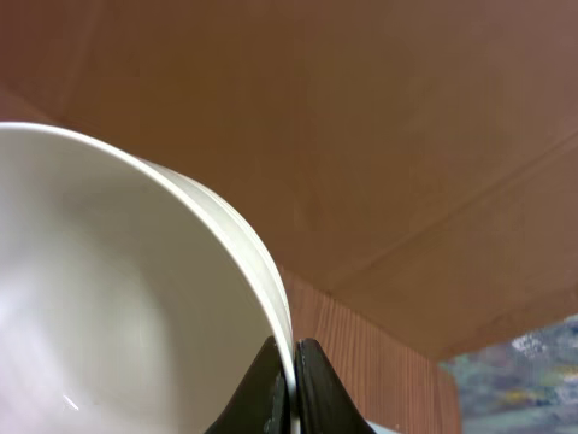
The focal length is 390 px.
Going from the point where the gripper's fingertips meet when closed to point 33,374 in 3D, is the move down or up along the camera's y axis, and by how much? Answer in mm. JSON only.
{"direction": "down", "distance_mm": 22}

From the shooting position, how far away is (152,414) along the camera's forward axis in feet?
0.484

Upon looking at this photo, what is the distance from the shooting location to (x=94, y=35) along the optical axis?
1.153 feet

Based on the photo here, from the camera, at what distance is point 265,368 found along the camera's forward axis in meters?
0.076

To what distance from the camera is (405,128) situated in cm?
34.5

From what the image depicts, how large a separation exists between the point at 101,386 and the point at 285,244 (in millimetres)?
331

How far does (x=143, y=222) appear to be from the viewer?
135mm

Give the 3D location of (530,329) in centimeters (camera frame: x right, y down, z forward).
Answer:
(29.8, 13.9, 47.9)

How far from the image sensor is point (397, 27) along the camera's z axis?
29.6 cm

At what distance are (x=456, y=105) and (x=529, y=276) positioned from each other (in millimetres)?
225

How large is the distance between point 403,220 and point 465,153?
0.094 meters

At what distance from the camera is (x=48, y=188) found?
0.404 feet

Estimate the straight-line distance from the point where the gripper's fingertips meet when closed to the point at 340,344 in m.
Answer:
0.404

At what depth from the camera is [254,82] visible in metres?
0.348

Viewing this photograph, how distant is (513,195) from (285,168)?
0.219 m

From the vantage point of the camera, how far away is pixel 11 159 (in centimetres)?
11.1

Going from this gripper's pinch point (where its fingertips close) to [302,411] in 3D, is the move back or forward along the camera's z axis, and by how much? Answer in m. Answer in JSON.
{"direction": "back", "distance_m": 0.029}

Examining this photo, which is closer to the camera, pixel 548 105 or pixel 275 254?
pixel 548 105

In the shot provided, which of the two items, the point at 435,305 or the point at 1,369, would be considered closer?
the point at 1,369

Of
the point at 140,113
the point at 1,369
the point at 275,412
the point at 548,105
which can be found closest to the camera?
the point at 275,412

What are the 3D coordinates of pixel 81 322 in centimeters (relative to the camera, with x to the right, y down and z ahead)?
(-7.8, 4.0, 14.7)

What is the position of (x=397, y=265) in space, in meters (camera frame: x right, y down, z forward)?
(0.127, 0.057, 0.455)

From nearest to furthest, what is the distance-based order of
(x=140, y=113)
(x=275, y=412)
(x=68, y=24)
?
(x=275, y=412) → (x=68, y=24) → (x=140, y=113)

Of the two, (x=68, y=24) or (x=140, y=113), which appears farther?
(x=140, y=113)

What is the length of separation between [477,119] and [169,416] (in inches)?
12.34

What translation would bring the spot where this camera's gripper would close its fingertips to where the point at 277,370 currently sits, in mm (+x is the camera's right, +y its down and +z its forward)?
(-2, -5, -20)

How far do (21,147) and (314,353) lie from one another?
0.097 meters
